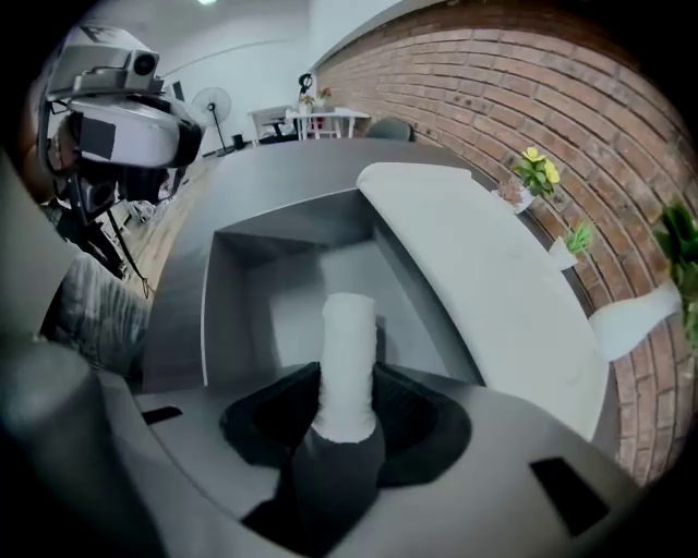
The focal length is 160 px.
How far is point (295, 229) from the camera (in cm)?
13.5
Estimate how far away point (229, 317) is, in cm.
10.1
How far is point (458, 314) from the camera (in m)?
0.069
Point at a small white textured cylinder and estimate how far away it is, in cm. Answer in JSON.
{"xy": [345, 417], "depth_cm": 7.8}
